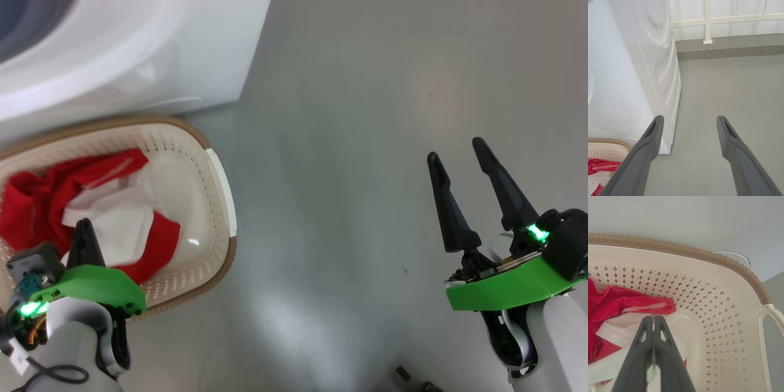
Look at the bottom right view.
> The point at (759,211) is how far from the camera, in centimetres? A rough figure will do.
The camera is 21cm from the point at (759,211).
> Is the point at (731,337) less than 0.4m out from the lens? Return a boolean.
true
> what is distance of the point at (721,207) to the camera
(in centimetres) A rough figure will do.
Maybe 20cm.
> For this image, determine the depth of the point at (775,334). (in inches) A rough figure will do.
Its depth is about 17in.
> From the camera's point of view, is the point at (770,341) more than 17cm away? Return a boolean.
true
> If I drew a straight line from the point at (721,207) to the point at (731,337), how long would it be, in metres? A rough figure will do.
About 0.16m apart.
